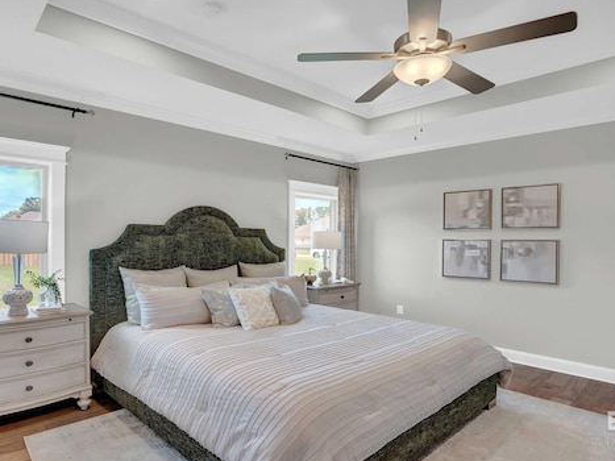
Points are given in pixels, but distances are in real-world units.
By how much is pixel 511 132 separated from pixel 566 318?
199 centimetres

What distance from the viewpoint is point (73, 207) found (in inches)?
130

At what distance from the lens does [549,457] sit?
103 inches

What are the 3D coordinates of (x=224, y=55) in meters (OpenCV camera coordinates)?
(-0.66, -1.37, 3.20)

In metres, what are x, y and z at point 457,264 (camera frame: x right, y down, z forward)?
(1.76, 0.40, 5.04)

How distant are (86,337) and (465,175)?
430 cm

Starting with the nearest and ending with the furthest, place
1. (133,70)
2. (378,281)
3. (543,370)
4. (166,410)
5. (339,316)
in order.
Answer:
(166,410), (133,70), (339,316), (543,370), (378,281)

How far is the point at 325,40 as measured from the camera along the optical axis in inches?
121

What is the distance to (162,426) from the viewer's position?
8.08ft

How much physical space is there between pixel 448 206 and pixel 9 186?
4514 millimetres

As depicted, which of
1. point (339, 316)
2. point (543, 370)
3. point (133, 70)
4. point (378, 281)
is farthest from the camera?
point (378, 281)

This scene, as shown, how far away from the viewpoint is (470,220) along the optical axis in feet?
16.2

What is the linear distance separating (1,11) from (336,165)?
4.09 m

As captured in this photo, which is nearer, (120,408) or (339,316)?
(120,408)

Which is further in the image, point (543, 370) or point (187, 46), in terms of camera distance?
point (543, 370)

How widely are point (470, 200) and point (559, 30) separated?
297 centimetres

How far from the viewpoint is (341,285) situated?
16.4 feet

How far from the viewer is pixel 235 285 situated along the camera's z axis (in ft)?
12.3

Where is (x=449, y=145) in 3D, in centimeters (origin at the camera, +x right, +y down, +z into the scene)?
(169, -102, 511)

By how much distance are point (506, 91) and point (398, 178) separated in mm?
1921

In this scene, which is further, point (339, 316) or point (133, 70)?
point (339, 316)

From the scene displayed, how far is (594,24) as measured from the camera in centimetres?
296

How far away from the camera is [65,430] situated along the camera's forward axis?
2627 mm
